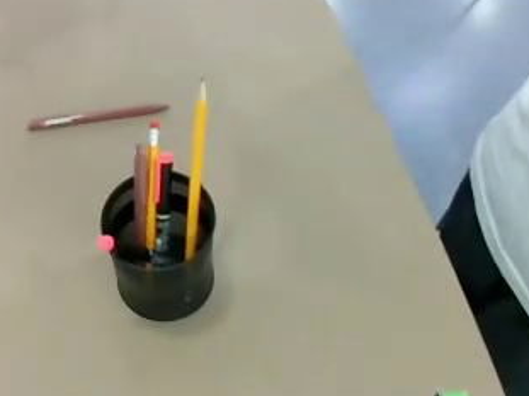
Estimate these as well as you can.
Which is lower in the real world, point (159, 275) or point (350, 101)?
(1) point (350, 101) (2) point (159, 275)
1
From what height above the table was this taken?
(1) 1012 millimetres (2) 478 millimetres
2
